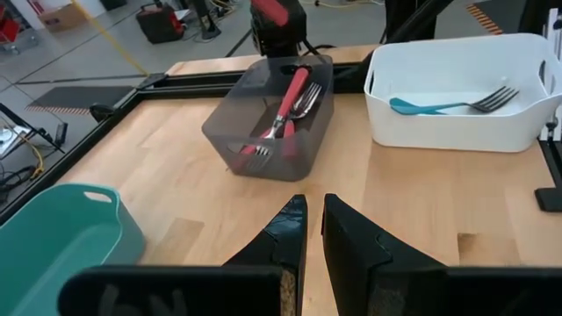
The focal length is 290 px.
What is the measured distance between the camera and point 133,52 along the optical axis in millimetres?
3778

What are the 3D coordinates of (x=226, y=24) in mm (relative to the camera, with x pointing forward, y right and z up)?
(3734, -741, 1804)

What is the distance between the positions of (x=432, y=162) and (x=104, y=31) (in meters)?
5.611

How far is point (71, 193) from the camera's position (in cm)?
36.0

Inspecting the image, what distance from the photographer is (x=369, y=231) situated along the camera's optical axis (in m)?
0.073

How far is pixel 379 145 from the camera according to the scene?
0.388 meters

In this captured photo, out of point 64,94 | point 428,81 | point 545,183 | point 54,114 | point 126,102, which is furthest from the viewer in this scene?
point 64,94

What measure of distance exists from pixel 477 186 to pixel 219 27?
13.000ft

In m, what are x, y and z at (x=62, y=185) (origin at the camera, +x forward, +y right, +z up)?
(0.354, -0.277, -0.031)

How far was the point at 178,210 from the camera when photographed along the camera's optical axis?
0.389m

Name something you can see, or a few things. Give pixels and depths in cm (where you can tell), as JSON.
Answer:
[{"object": "white bin", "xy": [439, 132], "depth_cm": 33.2}, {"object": "grey bin", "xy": [229, 132]}, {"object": "teal fork", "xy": [448, 105], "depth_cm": 37.3}]

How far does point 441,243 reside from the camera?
0.274 metres

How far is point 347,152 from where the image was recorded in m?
0.394

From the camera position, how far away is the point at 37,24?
15.999 ft

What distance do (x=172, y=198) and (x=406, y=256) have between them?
0.395m

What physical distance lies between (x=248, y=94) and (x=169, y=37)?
3.803 metres

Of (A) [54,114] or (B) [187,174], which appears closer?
(B) [187,174]

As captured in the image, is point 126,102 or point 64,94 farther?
point 64,94
